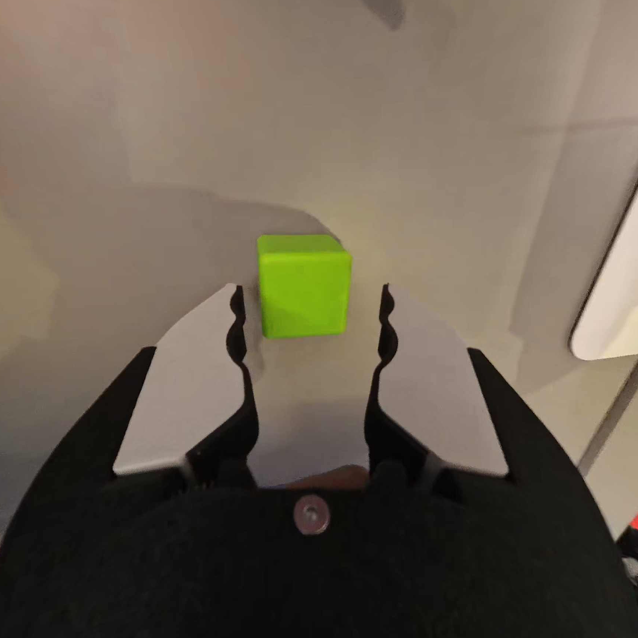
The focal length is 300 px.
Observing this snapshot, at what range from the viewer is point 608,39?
5.89 inches

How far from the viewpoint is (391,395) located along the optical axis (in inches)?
3.00

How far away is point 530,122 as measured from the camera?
0.529ft

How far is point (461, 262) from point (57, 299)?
233mm

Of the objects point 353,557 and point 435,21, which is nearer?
point 353,557

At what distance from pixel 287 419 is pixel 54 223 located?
17.9 centimetres

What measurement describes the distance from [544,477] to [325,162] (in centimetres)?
14.8

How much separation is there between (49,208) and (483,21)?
219mm

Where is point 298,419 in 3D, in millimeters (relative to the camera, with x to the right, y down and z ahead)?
(-16, 75, 227)

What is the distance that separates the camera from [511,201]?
180 mm

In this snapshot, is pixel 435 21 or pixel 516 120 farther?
pixel 516 120

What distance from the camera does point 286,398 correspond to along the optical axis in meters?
0.215

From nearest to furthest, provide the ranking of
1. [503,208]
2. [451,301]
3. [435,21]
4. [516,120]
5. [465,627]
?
[465,627], [435,21], [516,120], [503,208], [451,301]

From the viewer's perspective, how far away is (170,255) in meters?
0.154

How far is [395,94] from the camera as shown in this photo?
141mm

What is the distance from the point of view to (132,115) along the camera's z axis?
0.124m

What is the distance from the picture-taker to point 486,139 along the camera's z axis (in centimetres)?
16.0

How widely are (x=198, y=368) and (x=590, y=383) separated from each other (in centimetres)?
35.2

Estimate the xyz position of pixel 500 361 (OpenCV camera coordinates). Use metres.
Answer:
(0.147, 0.034, 0.245)

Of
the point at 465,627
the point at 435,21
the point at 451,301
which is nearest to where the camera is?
the point at 465,627

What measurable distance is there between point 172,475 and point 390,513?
42 mm

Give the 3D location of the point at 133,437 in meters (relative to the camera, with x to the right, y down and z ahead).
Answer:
(-0.040, 0.026, 0.065)
